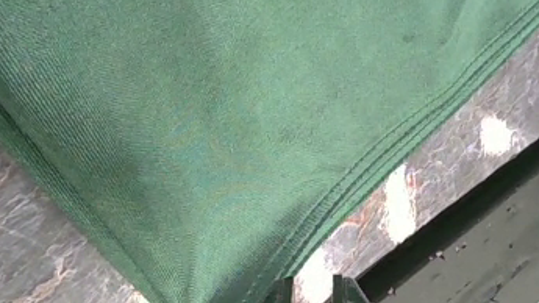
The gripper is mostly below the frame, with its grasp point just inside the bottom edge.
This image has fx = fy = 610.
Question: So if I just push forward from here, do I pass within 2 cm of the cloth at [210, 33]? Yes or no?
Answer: no

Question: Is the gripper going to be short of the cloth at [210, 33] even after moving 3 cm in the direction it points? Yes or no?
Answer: yes

